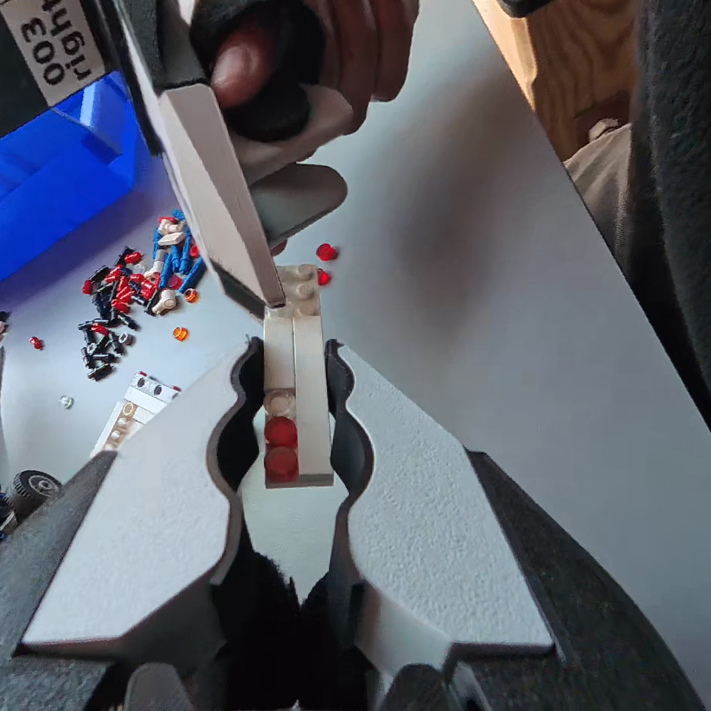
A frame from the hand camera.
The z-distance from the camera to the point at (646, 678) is 0.06 metres.
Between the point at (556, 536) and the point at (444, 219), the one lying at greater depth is the point at (444, 219).
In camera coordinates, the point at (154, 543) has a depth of 0.07 metres.
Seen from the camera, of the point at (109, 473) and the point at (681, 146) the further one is the point at (681, 146).
